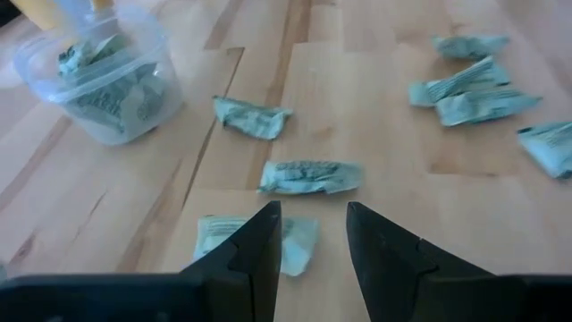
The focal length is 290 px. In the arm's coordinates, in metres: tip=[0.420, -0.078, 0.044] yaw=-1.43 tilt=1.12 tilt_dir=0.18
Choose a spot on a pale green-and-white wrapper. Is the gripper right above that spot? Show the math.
Pale green-and-white wrapper: pixel (259, 121)
Going straight down, the gripper lands at: (316, 250)
Error right in the image ≈ -0.030 m
Error up in the image ≈ 0.085 m
Image right, in the arm's axes = (cos(yaw), sin(yaw)) = (cos(-1.43), sin(-1.43)) = (0.140, -0.990)
Image up, in the arm's axes = (-sin(yaw), cos(yaw)) = (0.990, 0.140)
Move = error right × image right + error up × image up = -0.030 × (0.140, -0.990) + 0.085 × (0.990, 0.140) = (0.080, 0.042) m
Target = tip + move = (0.420, -0.078) + (0.080, 0.042) = (0.500, -0.036) m
Length of the move = √(0.080² + 0.042²) = 0.090 m
Lined up (within 0.02 m)? 0.090 ≥ 0.02, so no
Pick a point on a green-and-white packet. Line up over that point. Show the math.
Green-and-white packet: pixel (545, 139)
Going straight down, the gripper lands at: (316, 250)
Error right in the image ≈ 0.120 m
Error up in the image ≈ 0.048 m
Image right, in the arm's axes = (cos(yaw), sin(yaw)) = (cos(-1.43), sin(-1.43)) = (0.140, -0.990)
Image up, in the arm's axes = (-sin(yaw), cos(yaw)) = (0.990, 0.140)
Move = error right × image right + error up × image up = 0.120 × (0.140, -0.990) + 0.048 × (0.990, 0.140) = (0.064, -0.112) m
Target = tip + move = (0.420, -0.078) + (0.064, -0.112) = (0.484, -0.190) m
Length of the move = √(0.064² + (-0.112)²) = 0.129 m
Already lined up (within 0.02 m)? 0.129 ≥ 0.02, so no
